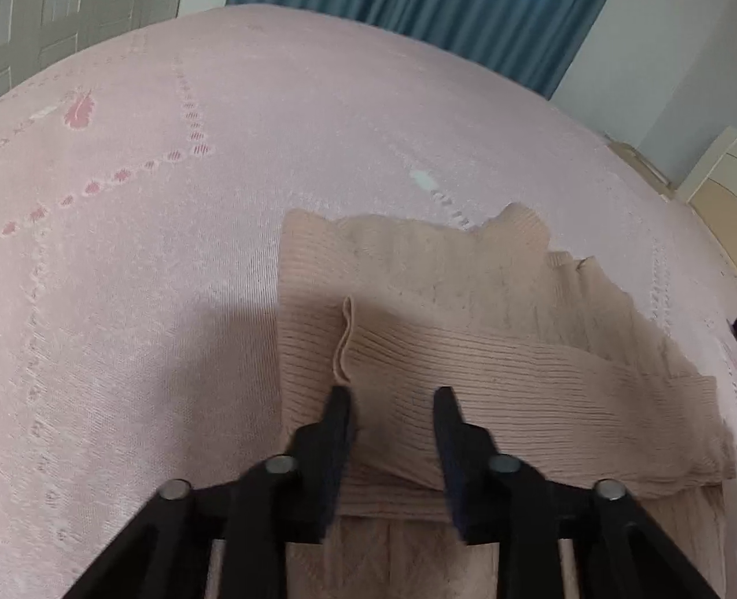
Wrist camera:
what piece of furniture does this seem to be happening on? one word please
bed

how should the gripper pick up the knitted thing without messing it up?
pinch a folded edge gently and lift slowly

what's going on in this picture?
a black two-fingered gripper is reaching toward a folded beige knit garment lying on a pale pink patterned cover, with a blue curtain in the background.

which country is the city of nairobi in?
nairobi is in kenya.

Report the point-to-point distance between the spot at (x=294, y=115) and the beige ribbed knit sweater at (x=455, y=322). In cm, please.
About 27.7cm

